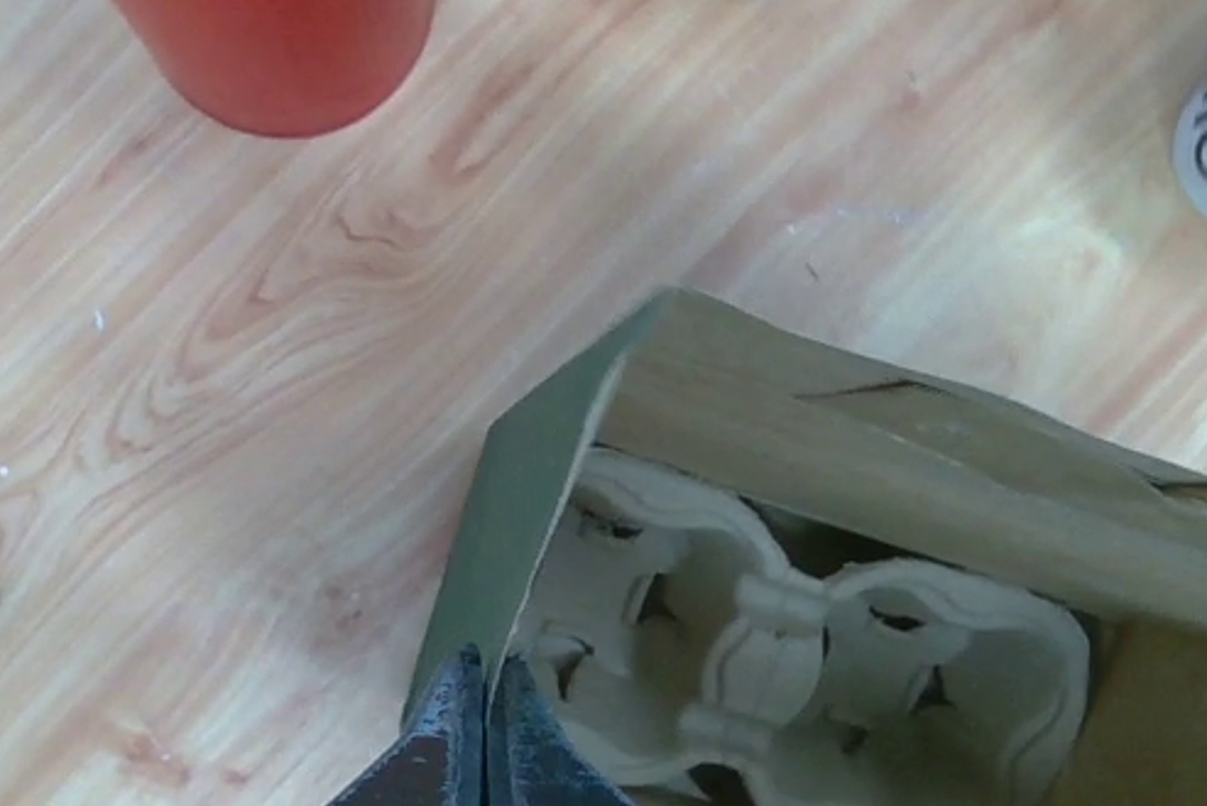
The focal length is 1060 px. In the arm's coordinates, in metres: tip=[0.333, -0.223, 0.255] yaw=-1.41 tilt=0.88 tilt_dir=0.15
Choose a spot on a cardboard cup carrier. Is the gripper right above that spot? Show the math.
Cardboard cup carrier: pixel (814, 684)
Where the gripper would land: (477, 584)
Error right in the image ≈ 0.119 m
Error up in the image ≈ -0.031 m
Image right, in the arm's axes = (cos(yaw), sin(yaw)) = (cos(-1.41), sin(-1.41)) = (0.160, -0.987)
Image up, in the arm's axes = (-sin(yaw), cos(yaw)) = (0.987, 0.160)
Move = error right × image right + error up × image up = 0.119 × (0.160, -0.987) + (-0.031) × (0.987, 0.160) = (-0.012, -0.122) m
New position = tip + move = (0.333, -0.223) + (-0.012, -0.122) = (0.321, -0.345) m
Length of the move = √((-0.012)² + (-0.122)²) = 0.123 m
Lined up (within 0.02 m)? 0.123 ≥ 0.02, so no
